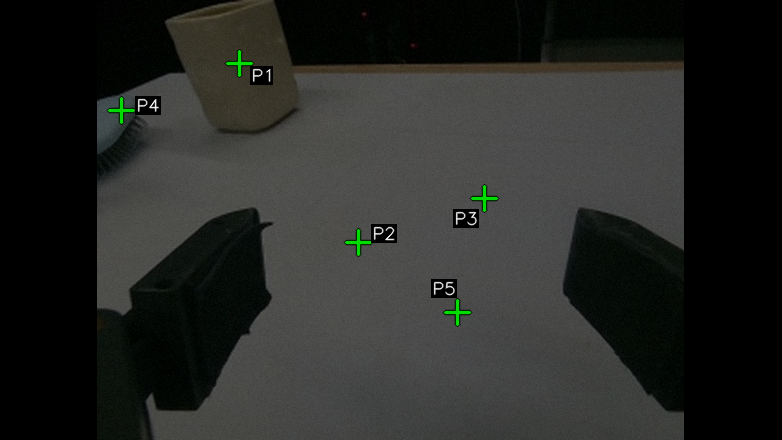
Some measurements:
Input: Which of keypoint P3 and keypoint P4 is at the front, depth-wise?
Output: Keypoint P3 is closer.
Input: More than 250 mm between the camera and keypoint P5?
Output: no
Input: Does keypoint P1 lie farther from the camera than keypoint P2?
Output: yes
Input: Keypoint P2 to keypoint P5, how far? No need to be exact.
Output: roughly 75 mm
